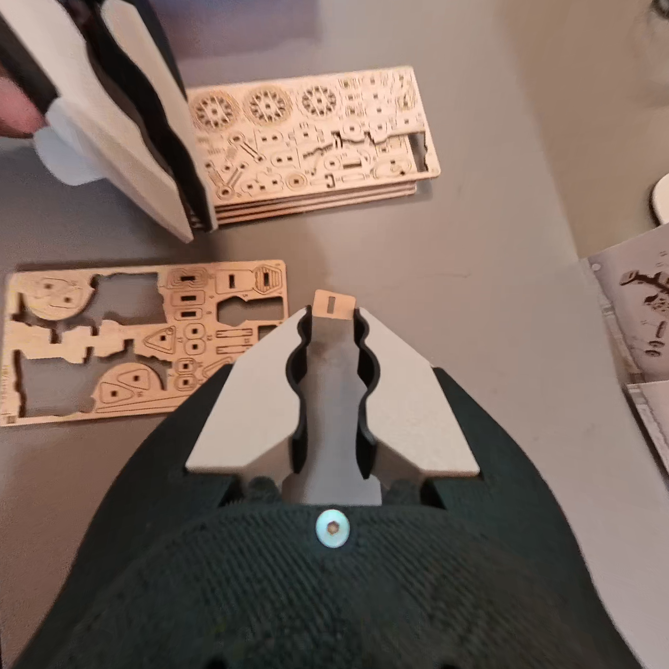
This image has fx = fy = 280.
### Along the viewing direction, how far away is the surface at [280, 439]? [inches] Use a full sentence.
The range from the camera to the surface at [280, 439] is 2.7 in.

### The surface at [555, 372] and the surface at [63, 43]: which is further from the camera? Use a full sentence.
Of the surface at [555, 372] and the surface at [63, 43], the one farther from the camera is the surface at [555, 372].

### What's the camera's distance to the surface at [615, 613]? [inches] Use a full sentence.
The picture puts the surface at [615, 613] at a depth of 6.4 in.

### Is the separation between the surface at [544, 348] and the camera under 4 in? (Y/N)
N

